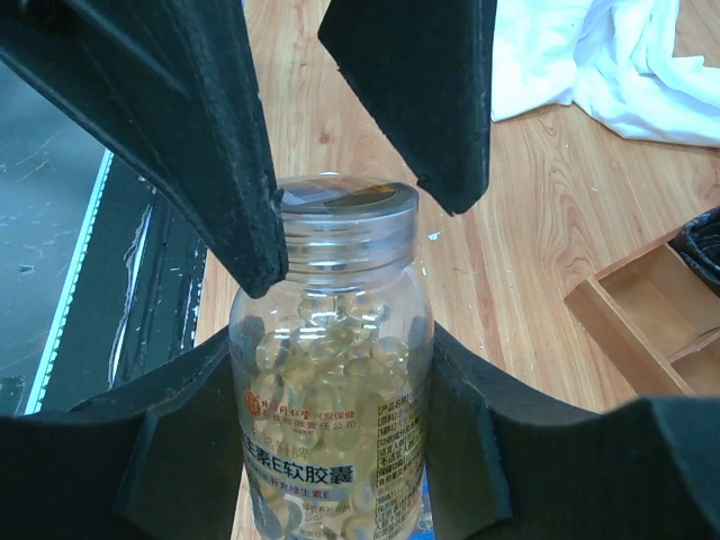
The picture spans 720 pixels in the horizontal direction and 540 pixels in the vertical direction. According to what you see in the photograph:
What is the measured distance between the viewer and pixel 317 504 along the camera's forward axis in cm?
10.0

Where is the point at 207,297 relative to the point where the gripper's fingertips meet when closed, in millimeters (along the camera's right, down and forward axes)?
(-132, 9, 257)

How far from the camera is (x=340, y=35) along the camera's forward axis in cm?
13.3

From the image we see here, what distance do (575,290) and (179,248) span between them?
1.228ft

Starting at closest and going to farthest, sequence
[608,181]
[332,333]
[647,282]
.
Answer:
[332,333], [647,282], [608,181]

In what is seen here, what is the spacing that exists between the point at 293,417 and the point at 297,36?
1.992 ft

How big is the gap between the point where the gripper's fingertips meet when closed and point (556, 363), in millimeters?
303

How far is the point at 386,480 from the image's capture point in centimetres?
10.3

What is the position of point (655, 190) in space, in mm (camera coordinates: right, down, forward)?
(327, -84, 475)

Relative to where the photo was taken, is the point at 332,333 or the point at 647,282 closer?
the point at 332,333

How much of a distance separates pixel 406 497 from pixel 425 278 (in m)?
0.32

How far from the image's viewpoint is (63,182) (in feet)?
1.51

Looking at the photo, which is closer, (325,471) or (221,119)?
(221,119)

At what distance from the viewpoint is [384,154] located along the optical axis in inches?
19.33

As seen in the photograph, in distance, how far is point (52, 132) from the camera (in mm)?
491

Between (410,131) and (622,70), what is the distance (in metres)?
0.54

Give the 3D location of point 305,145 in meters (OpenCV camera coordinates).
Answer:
(-0.058, -0.137, 0.495)

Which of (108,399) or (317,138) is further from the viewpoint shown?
(317,138)

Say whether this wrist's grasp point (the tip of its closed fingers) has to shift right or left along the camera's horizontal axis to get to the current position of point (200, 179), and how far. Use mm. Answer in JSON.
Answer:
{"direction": "left", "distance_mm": 21}

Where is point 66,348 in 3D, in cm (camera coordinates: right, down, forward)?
(-25.2, 7.1, 37.7)

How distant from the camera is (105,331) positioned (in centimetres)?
38.6

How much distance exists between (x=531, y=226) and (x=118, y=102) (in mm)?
431

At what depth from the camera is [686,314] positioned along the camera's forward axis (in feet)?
1.30

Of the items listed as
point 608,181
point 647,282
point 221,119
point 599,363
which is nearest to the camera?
point 221,119

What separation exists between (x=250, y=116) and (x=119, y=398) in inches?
2.16

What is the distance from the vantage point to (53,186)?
45.7 centimetres

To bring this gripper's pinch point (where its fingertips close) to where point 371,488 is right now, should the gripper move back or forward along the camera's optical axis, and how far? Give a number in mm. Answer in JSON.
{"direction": "back", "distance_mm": 47}
